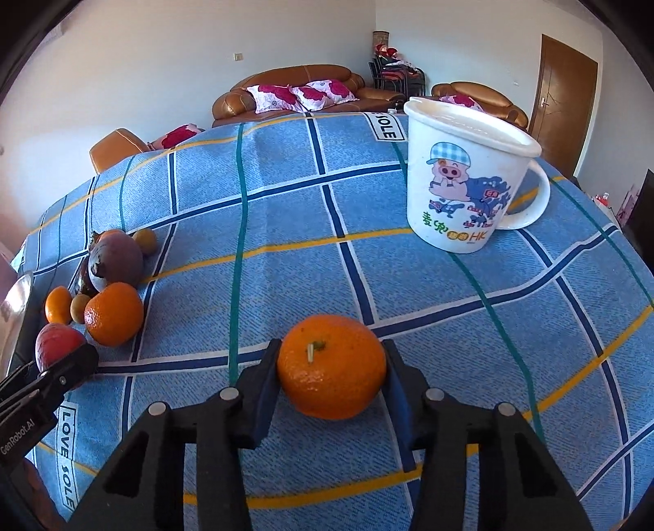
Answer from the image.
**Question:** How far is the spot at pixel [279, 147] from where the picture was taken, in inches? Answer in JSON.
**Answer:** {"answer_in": 8.6}

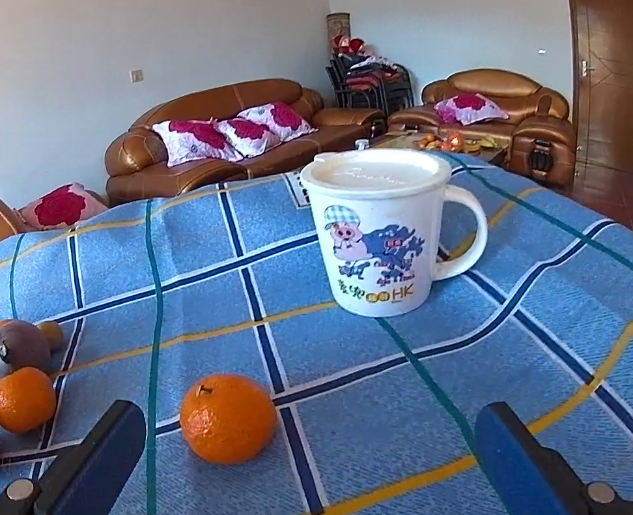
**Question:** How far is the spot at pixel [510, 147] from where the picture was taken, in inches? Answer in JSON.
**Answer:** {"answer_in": 102.6}

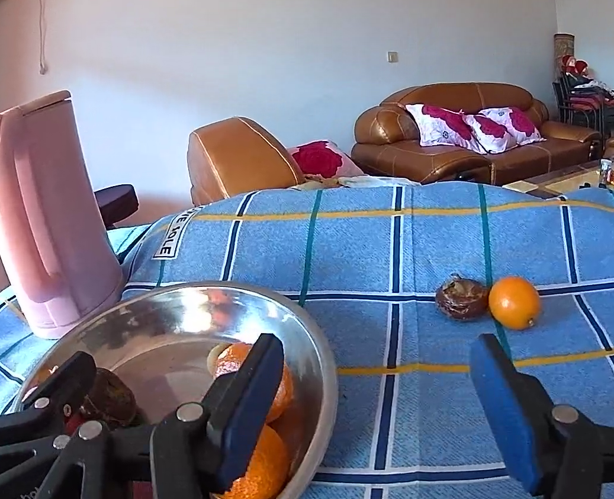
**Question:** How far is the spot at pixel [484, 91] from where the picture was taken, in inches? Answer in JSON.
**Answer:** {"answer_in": 104.5}

